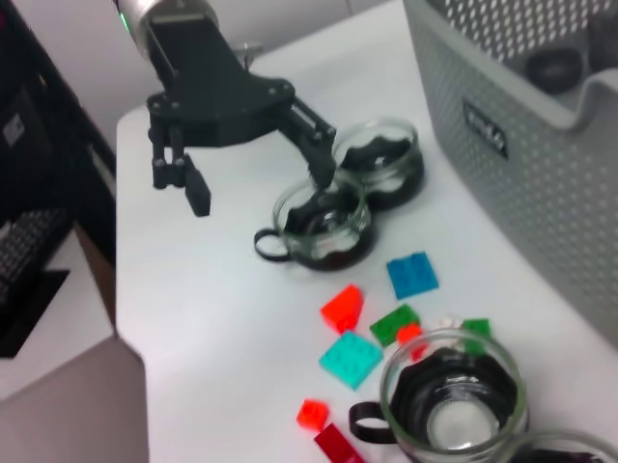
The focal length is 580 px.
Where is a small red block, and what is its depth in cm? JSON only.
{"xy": [312, 417], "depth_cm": 35.9}
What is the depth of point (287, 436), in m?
0.362
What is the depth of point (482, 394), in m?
0.327
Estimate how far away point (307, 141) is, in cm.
36.5
